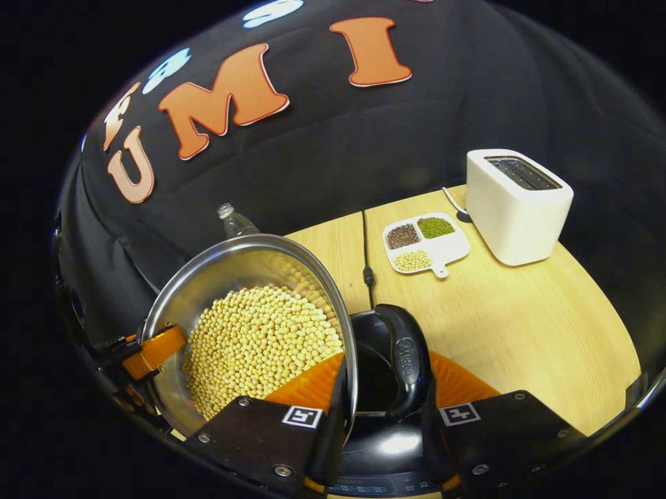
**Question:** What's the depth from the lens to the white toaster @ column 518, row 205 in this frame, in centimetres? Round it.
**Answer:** 20 cm.

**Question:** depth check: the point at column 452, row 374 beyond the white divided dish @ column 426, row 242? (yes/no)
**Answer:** No.

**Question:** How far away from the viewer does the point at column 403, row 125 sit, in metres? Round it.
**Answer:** 0.44 m.

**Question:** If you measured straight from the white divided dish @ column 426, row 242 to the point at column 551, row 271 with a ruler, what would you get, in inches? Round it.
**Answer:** 10 in.

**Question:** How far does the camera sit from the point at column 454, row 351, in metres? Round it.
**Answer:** 0.23 m.

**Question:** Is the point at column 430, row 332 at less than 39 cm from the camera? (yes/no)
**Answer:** Yes.

